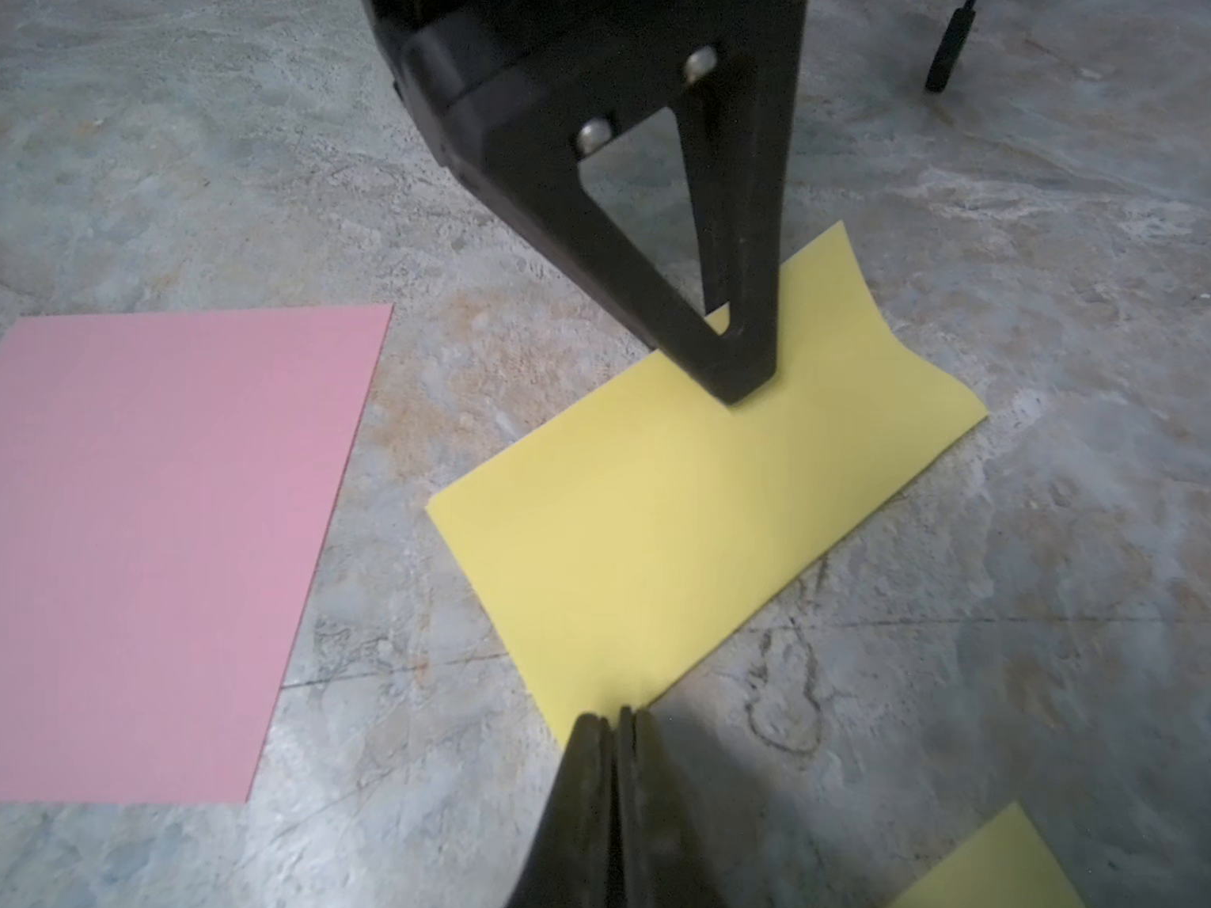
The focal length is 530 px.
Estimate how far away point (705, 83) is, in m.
0.10
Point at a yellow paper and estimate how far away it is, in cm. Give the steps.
Position in the image: (641, 522)
Edge pixels: (497, 629), (908, 351)
Apparent span = sqrt((908 - 497)^2 + (629 - 351)^2) = 496 px
Actual span ≈ 11.7 cm
Distance from the camera = focal length * actual span / apparent span = 530 * 11.7 / 496 = 12.5 cm
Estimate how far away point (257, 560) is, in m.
0.12
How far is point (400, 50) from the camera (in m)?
0.09
